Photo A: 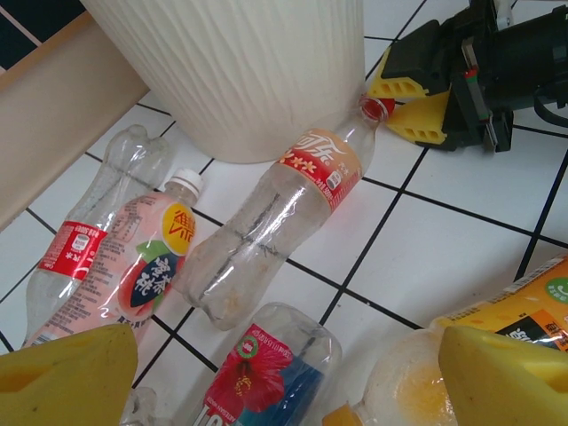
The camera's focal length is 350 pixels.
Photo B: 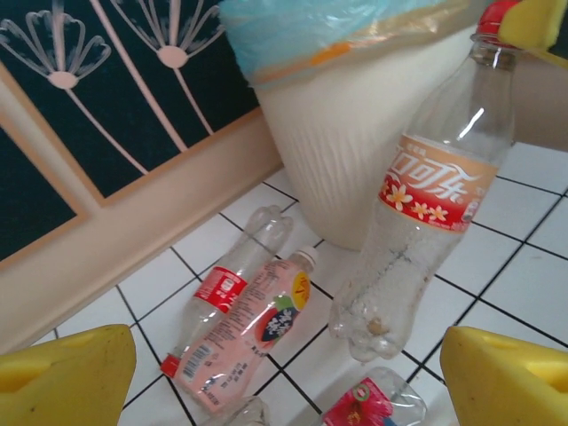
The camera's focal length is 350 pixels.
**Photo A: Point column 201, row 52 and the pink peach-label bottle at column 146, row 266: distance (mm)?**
163 millimeters

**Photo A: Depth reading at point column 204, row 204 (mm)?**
354 millimeters

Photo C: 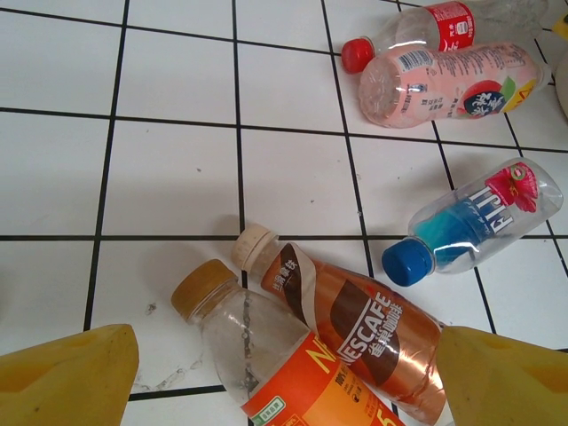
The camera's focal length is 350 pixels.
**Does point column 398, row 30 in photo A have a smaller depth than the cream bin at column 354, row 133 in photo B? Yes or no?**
no

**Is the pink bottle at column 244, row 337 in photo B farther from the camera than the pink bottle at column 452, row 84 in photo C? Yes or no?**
yes

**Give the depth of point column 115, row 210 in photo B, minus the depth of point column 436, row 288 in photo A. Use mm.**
298 millimeters

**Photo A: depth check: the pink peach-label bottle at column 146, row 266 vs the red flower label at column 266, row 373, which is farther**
the pink peach-label bottle

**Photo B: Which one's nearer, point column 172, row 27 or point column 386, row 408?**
point column 386, row 408

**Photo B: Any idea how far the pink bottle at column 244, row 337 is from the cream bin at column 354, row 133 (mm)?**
227 millimeters

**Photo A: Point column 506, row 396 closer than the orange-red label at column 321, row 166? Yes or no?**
yes

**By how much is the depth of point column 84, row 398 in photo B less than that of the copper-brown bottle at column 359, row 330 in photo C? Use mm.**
128 millimeters

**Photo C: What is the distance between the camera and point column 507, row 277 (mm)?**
304 millimeters

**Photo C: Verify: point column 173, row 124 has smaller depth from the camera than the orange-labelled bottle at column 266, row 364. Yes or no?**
no

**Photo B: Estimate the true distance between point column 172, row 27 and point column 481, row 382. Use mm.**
554 millimeters

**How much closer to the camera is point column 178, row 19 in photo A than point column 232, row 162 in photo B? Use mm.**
412 millimeters

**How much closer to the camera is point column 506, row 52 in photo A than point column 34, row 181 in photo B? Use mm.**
236 millimeters

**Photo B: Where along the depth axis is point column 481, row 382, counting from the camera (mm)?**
76 millimeters

